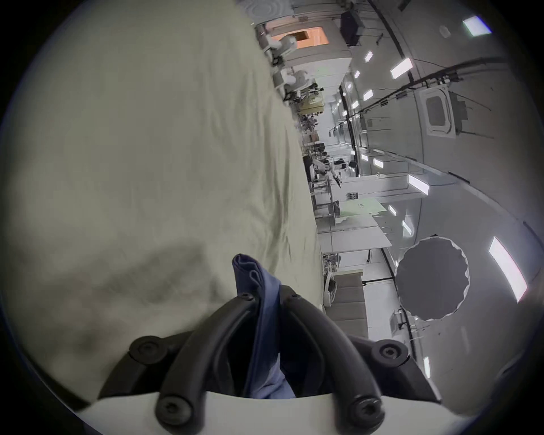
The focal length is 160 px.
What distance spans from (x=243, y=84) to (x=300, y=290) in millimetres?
696

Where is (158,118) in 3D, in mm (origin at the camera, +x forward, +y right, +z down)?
(116, -116, -102)

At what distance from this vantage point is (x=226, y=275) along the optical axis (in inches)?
8.05

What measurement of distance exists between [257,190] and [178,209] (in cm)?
20.2

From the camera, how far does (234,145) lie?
259mm

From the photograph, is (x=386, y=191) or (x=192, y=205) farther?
(x=386, y=191)

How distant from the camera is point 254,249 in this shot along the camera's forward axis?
290mm

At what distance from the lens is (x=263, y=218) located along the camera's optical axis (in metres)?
0.345

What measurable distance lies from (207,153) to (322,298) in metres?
1.176

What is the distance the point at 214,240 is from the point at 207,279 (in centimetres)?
4.9

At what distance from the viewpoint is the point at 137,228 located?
0.101 metres

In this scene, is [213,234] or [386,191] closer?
[213,234]

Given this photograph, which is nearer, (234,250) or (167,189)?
(167,189)

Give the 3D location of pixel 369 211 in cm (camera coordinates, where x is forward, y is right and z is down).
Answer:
(374.7, 256.1, -16.9)

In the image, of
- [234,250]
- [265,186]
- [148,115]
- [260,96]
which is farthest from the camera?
[260,96]

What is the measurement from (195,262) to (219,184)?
0.111 m

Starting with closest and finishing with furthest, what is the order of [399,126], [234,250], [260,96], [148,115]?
[148,115], [234,250], [260,96], [399,126]

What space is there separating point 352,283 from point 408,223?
7.345 m

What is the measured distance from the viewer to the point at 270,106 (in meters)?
0.521

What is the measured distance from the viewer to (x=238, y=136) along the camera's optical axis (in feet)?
0.900

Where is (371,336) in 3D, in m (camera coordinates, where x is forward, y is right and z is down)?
(5.074, 4.520, 5.358)

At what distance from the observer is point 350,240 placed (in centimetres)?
320.3

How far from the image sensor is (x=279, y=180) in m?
0.496
